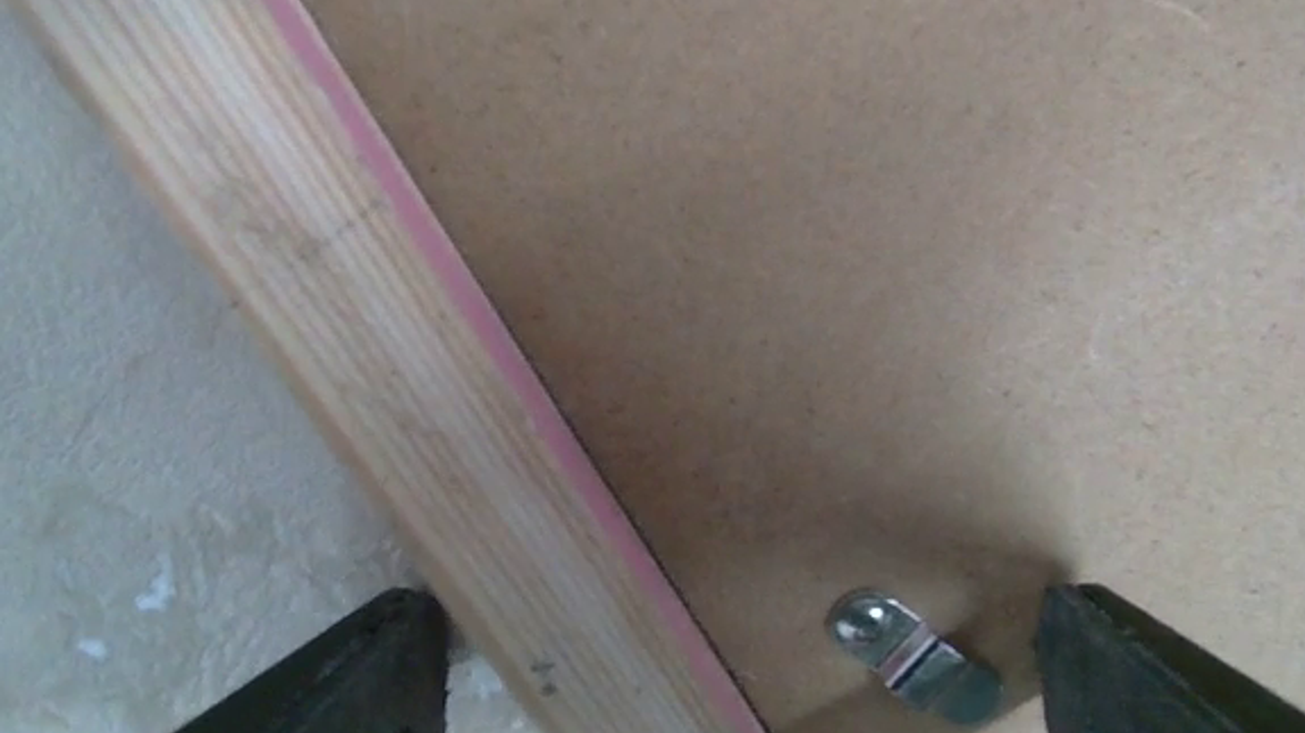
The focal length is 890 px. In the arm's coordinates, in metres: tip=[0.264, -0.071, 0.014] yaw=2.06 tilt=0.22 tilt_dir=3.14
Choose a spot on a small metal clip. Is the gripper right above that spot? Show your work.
Small metal clip: pixel (931, 675)
Where the gripper would land: (737, 617)
Gap right in the image ≈ 0.023 m
Gap up in the image ≈ -0.010 m
Image right, in the arm's axes = (cos(yaw), sin(yaw)) = (cos(2.06), sin(2.06)) = (-0.470, 0.883)
Image up, in the arm's axes = (-sin(yaw), cos(yaw)) = (-0.883, -0.470)
Move = gap right × image right + gap up × image up = 0.023 × (-0.470, 0.883) + (-0.010) × (-0.883, -0.470) = (-0.002, 0.025) m
Goal = tip + move = (0.264, -0.071) + (-0.002, 0.025) = (0.262, -0.046) m
Length of the move = √((-0.002)² + 0.025²) = 0.025 m
Lined up (within 0.02 m)? 0.025 ≥ 0.02, so no
